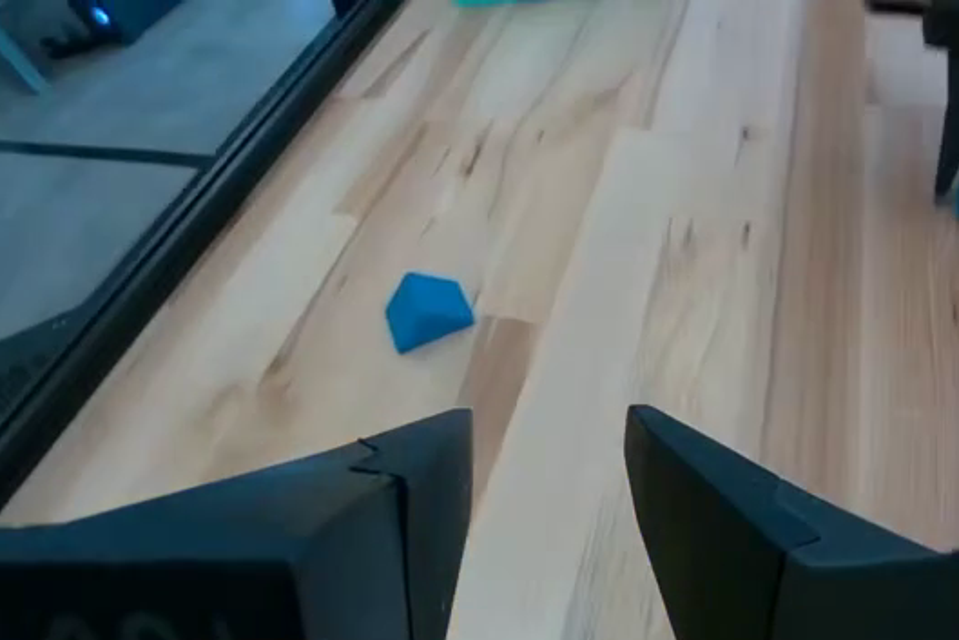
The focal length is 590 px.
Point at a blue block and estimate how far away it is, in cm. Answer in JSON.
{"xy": [428, 309], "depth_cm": 28.3}
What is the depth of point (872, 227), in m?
0.273
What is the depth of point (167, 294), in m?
0.350
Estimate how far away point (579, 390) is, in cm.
25.6
